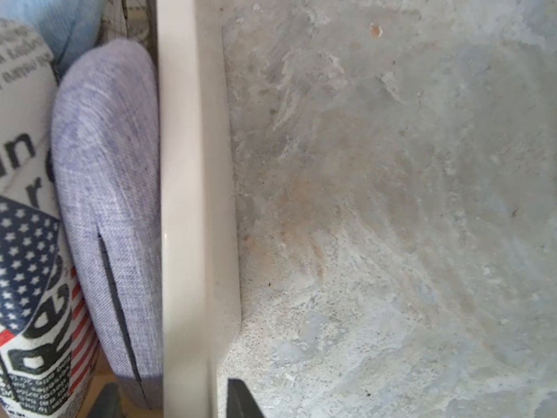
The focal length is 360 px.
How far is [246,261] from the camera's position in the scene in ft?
0.907

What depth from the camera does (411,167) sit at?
0.274 m

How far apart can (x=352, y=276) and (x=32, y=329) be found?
215 mm

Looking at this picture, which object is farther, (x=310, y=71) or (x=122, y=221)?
(x=310, y=71)

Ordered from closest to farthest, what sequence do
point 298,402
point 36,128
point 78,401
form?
point 36,128 → point 78,401 → point 298,402

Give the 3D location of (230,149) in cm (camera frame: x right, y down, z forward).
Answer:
(-3.9, -4.4, 28.8)

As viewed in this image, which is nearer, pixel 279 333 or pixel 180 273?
pixel 180 273

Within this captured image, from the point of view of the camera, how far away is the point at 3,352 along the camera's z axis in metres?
0.084

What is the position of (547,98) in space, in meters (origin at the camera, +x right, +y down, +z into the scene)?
(0.153, -0.063, 0.271)

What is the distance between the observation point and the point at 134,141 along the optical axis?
9.2 centimetres

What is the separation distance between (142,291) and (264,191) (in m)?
0.189

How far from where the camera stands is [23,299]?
0.079m

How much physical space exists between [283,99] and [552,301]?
0.634 ft

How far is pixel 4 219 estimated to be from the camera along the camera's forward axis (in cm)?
7.3

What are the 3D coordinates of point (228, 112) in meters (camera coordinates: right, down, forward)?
(-0.041, -0.072, 0.287)

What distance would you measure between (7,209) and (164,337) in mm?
53

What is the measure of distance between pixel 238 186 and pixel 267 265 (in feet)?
0.198

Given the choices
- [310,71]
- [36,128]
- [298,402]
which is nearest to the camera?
[36,128]

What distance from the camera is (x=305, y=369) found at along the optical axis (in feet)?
0.864

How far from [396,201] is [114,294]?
215 mm

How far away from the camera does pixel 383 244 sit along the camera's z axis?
26.9 centimetres

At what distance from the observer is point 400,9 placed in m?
0.291

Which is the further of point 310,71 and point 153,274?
point 310,71
